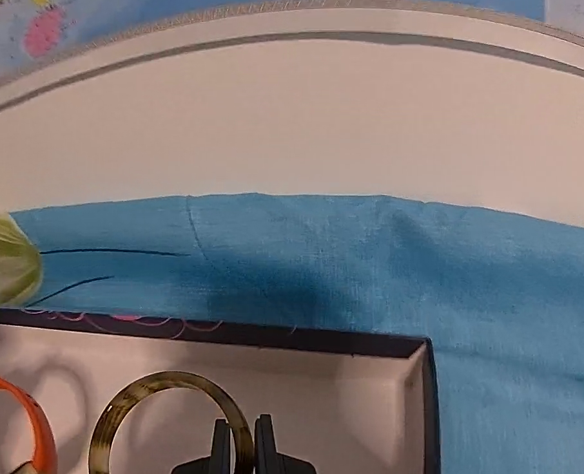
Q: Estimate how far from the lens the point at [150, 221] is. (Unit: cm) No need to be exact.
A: 24
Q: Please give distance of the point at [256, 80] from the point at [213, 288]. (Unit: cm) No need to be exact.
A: 13
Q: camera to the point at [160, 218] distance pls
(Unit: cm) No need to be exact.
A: 24
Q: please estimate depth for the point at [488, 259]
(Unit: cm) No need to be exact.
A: 20
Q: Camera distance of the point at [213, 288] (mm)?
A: 240
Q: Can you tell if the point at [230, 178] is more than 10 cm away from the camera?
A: yes
